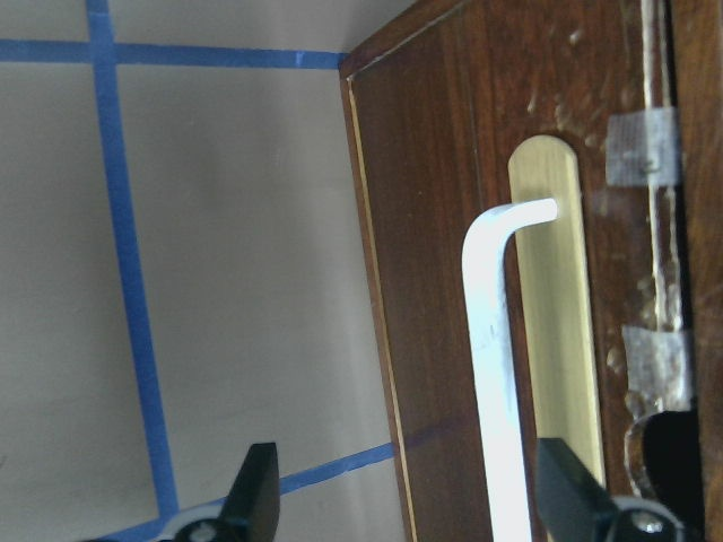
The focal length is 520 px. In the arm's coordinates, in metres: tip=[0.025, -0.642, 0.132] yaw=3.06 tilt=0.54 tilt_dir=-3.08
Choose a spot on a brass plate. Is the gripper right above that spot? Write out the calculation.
Brass plate: pixel (554, 283)
Where the gripper would land: (250, 369)
Error right in the image ≈ 0.055 m
Error up in the image ≈ 0.053 m
Image right, in the arm's axes = (cos(yaw), sin(yaw)) = (cos(3.06), sin(3.06)) = (-0.997, 0.082)
Image up, in the arm's axes = (-sin(yaw), cos(yaw)) = (-0.082, -0.997)
Move = error right × image right + error up × image up = 0.055 × (-0.997, 0.082) + 0.053 × (-0.082, -0.997) = (-0.059, -0.048) m
Goal = tip + move = (0.025, -0.642) + (-0.059, -0.048) = (-0.034, -0.690) m
Distance to move = √((-0.059)² + (-0.048)²) = 0.076 m
Lined up (within 0.02 m)? 0.076 ≥ 0.02, so no
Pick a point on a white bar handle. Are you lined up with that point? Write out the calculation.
White bar handle: pixel (497, 340)
Where the gripper would land: (250, 369)
Error right in the image ≈ 0.031 m
Error up in the image ≈ 0.036 m
Image right, in the arm's axes = (cos(yaw), sin(yaw)) = (cos(3.06), sin(3.06)) = (-0.997, 0.082)
Image up, in the arm's axes = (-sin(yaw), cos(yaw)) = (-0.082, -0.997)
Move = error right × image right + error up × image up = 0.031 × (-0.997, 0.082) + 0.036 × (-0.082, -0.997) = (-0.034, -0.033) m
Goal = tip + move = (0.025, -0.642) + (-0.034, -0.033) = (-0.009, -0.675) m
Distance to move = √((-0.034)² + (-0.033)²) = 0.047 m
Lined up (within 0.02 m)? 0.047 ≥ 0.02, so no
